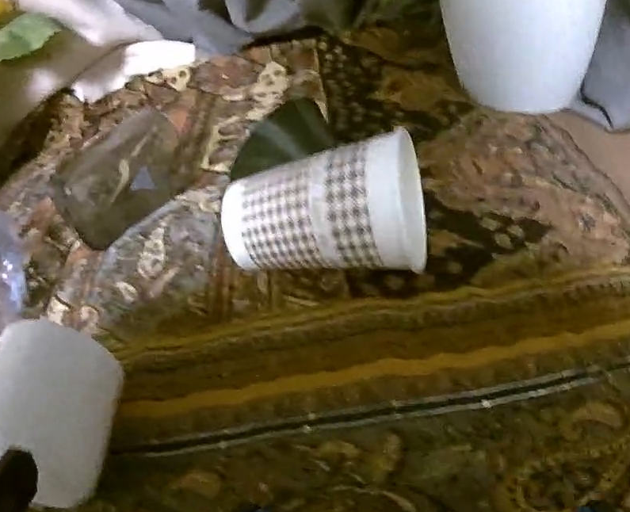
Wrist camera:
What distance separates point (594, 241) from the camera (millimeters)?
Close to 244 mm.
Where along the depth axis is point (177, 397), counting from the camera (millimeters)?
Somewhere near 224 mm.
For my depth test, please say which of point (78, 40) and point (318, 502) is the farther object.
I'd go with point (78, 40).
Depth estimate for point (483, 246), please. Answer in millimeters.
It's 256 mm away.
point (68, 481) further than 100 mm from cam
Yes
